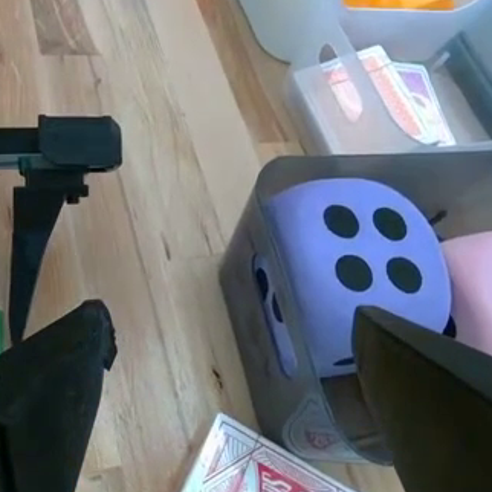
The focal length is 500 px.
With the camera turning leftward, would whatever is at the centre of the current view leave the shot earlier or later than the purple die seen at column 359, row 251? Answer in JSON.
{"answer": "later"}
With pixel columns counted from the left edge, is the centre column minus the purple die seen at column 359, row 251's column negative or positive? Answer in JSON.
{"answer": "negative"}
